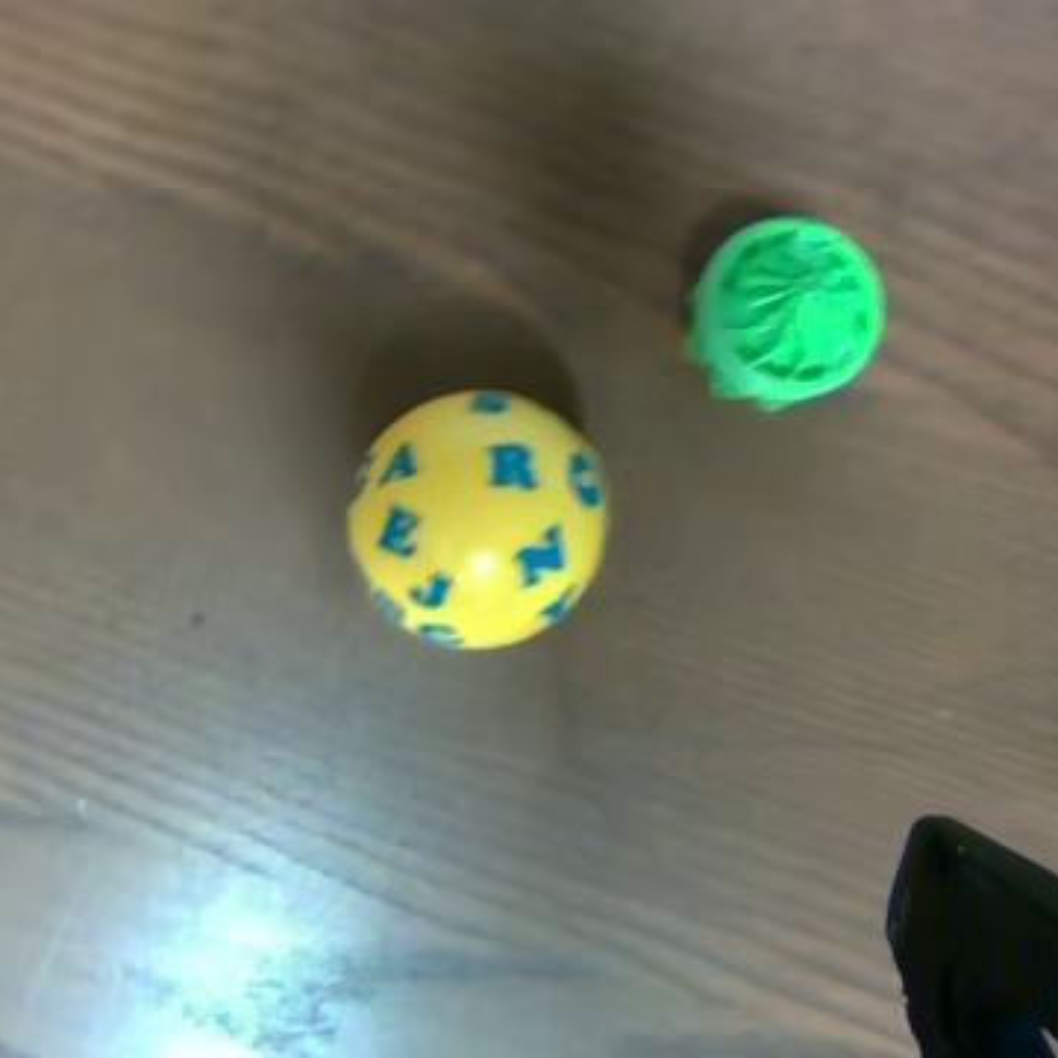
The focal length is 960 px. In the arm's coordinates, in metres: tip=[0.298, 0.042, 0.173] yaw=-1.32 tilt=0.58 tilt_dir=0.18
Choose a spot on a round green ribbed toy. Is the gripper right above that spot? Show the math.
Round green ribbed toy: pixel (786, 295)
Going straight down, the gripper lands at: (391, 721)
Error right in the image ≈ 0.108 m
Error up in the image ≈ 0.119 m
Image right, in the arm's axes = (cos(yaw), sin(yaw)) = (cos(-1.32), sin(-1.32)) = (0.248, -0.969)
Image up, in the arm's axes = (-sin(yaw), cos(yaw)) = (0.969, 0.248)
Move = error right × image right + error up × image up = 0.108 × (0.248, -0.969) + 0.119 × (0.969, 0.248) = (0.142, -0.075) m
Target = tip + move = (0.298, 0.042) + (0.142, -0.075) = (0.440, -0.033) m
Length of the move = √(0.142² + (-0.075)²) = 0.161 m
Lined up (within 0.02 m)? 0.161 ≥ 0.02, so no
